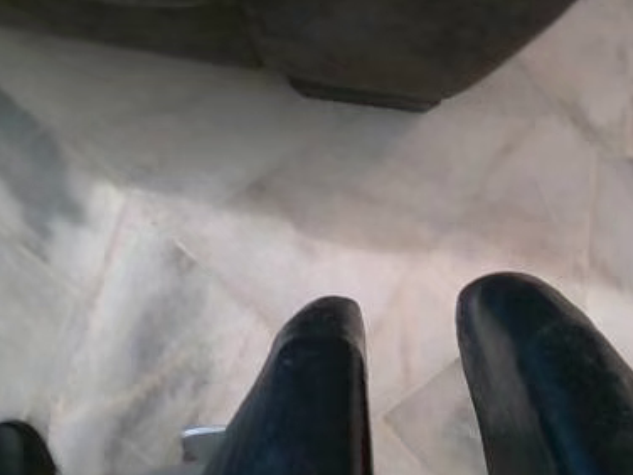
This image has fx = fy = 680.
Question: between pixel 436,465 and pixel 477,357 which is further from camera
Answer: pixel 436,465

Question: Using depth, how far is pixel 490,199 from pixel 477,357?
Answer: 59 cm

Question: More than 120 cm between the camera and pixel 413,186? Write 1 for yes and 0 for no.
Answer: 0

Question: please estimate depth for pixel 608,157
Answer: 66 cm

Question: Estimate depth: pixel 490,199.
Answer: 65 cm

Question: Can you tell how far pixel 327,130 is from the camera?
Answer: 67 cm

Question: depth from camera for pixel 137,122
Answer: 67 cm

